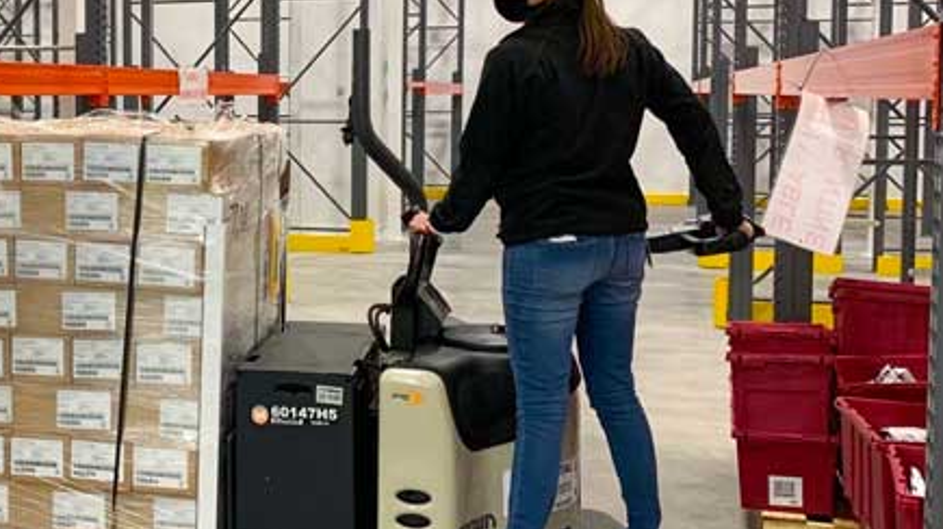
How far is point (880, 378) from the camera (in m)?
5.072
